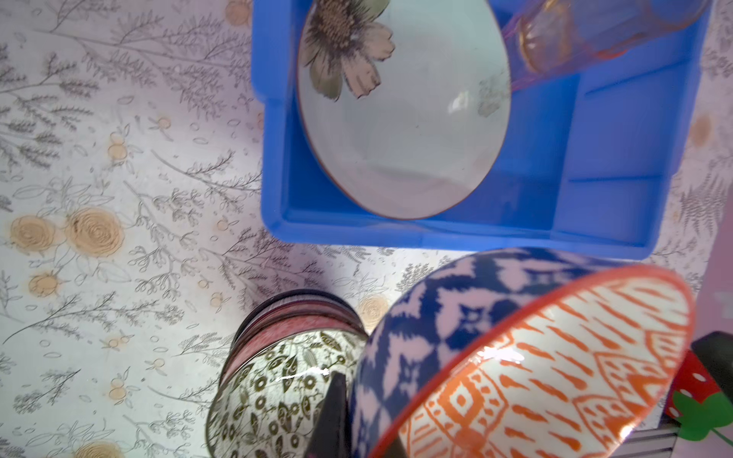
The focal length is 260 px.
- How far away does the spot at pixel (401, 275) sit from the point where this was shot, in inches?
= 11.6
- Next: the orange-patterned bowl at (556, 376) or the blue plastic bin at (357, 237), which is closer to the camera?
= orange-patterned bowl
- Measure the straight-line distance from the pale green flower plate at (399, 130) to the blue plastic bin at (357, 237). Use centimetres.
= 11.8
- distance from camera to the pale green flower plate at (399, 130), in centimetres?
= 23.4
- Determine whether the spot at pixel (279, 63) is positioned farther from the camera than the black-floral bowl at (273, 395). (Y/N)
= N.
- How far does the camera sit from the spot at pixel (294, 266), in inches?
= 10.3
